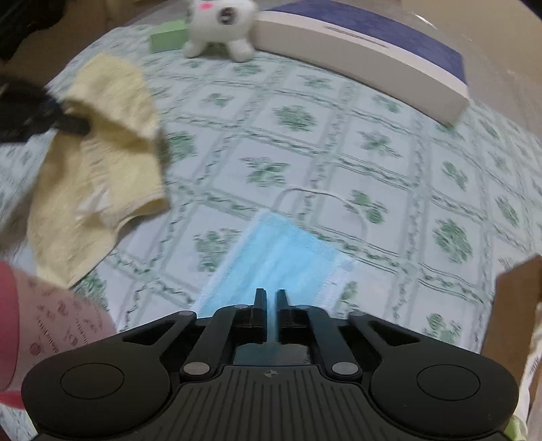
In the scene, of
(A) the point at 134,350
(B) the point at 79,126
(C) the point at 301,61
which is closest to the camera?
(A) the point at 134,350

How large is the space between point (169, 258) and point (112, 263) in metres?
0.058

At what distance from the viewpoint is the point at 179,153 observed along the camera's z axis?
241 mm

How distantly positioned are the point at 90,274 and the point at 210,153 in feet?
0.545

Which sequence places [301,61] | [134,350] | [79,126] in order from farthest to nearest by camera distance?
[301,61] → [79,126] → [134,350]

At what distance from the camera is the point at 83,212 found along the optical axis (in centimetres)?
18.8

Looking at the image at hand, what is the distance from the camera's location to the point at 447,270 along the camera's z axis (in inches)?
7.28

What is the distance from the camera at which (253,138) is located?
0.248m

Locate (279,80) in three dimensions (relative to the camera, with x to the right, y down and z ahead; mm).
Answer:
(12, -207, 297)

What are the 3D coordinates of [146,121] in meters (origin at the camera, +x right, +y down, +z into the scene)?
(-0.110, -0.100, 0.190)

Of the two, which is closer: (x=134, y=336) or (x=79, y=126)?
(x=134, y=336)

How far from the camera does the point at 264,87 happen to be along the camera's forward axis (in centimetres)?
29.0

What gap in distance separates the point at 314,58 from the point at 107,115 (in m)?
0.295

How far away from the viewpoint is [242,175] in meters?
0.228

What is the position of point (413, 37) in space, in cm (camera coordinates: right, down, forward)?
(26.3, -36.1, 30.3)

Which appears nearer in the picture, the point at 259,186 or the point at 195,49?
the point at 259,186

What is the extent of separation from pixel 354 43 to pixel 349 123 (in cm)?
13.4

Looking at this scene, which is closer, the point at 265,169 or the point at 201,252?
the point at 201,252

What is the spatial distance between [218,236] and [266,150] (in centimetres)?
10.1

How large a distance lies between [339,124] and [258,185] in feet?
0.405

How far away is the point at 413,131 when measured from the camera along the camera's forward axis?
0.840 ft

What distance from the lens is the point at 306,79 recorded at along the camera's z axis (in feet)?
0.978

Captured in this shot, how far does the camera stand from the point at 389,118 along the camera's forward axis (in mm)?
264
